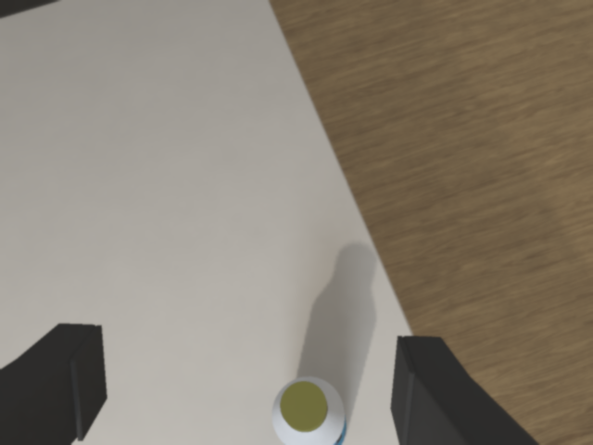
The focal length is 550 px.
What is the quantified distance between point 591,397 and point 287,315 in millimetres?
891

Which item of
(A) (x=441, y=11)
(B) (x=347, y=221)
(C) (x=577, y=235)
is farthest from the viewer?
(A) (x=441, y=11)

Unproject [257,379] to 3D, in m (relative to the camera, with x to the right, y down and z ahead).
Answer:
(-0.034, 0.135, 0.469)

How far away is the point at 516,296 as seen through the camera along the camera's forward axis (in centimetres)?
120.7

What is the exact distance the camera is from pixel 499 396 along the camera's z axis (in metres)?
1.114

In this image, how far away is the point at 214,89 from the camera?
0.628m

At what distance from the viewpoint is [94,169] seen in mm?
593

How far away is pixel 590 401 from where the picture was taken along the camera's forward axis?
42.99 inches

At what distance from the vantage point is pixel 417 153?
1.408 metres

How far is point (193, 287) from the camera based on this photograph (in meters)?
0.515

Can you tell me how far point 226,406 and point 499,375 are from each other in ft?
2.764

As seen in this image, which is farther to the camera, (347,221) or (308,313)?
(347,221)

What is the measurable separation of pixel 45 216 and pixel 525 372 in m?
0.977

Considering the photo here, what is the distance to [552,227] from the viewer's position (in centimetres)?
127.4

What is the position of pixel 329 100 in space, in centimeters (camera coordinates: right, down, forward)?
(9.1, -33.9, 151.9)

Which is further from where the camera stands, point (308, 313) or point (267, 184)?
point (267, 184)

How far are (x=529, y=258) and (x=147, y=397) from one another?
1019mm

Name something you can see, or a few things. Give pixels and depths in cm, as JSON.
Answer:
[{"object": "bottle", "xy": [309, 413], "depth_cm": 34.5}]
